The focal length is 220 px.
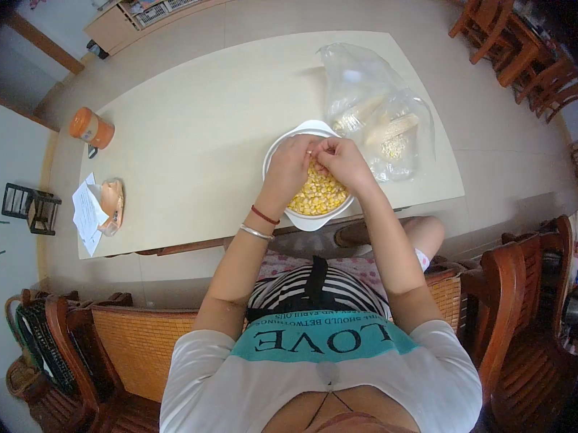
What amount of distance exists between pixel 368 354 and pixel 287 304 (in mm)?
169

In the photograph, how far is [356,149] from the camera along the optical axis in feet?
1.082

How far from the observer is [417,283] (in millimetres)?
321

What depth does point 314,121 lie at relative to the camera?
0.381m

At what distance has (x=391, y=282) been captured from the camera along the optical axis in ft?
1.097

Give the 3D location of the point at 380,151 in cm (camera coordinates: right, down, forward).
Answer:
(21.0, -14.7, 45.8)

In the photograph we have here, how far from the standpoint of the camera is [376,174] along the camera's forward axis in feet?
1.423

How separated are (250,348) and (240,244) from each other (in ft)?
0.534

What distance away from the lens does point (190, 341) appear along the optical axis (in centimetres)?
23.1

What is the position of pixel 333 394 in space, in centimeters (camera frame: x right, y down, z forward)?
(4.7, 17.3, 16.2)

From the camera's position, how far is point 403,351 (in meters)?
0.203

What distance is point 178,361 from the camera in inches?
7.99

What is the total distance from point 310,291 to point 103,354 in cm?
111.8

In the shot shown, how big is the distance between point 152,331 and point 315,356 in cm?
70.3

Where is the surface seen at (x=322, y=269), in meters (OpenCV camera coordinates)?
(0.064, 0.100, 0.412)

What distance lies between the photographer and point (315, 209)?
0.394m
